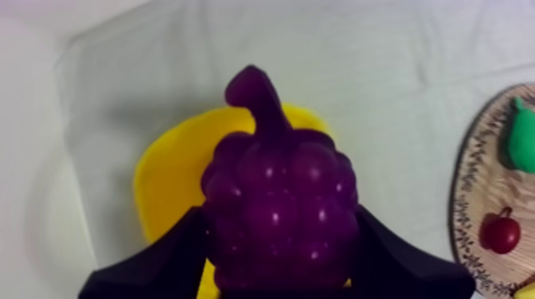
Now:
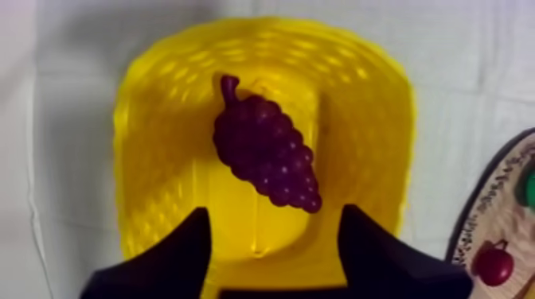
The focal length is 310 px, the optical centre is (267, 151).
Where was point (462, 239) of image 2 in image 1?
[457, 220]
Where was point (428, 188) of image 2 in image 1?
[406, 187]
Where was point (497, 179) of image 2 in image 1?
[472, 156]
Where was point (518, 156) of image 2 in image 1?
[487, 127]
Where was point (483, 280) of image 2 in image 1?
[494, 250]
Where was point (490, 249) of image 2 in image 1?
[493, 220]
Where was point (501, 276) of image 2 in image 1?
[510, 241]
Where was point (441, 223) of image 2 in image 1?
[432, 213]
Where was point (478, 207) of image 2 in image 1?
[463, 187]
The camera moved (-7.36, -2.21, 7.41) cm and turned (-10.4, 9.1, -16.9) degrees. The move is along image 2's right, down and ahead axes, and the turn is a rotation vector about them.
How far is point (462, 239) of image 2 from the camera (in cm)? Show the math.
Same point in image 1: (457, 220)
Lens distortion: too large to triangulate
Depth by eye ≈ 30.2 cm
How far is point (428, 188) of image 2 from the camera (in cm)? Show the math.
Same point in image 1: (406, 187)
Lens distortion: too large to triangulate
Depth by eye ≈ 30.4 cm
